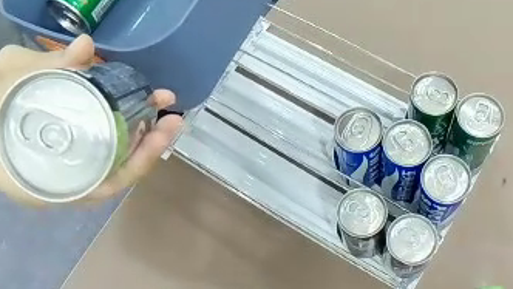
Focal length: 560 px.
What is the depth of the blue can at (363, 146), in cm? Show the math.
Real span ≈ 4.7 cm
Edge pixels: (334, 146), (380, 146)
Span in the image = 380 − 334 = 46 px
Depth = focal length × real span ÷ span in the image = 560 × 4.7 ÷ 46 = 57.2 cm
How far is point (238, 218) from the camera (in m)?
0.687
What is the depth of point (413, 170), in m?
0.558
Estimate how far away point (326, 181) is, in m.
0.694
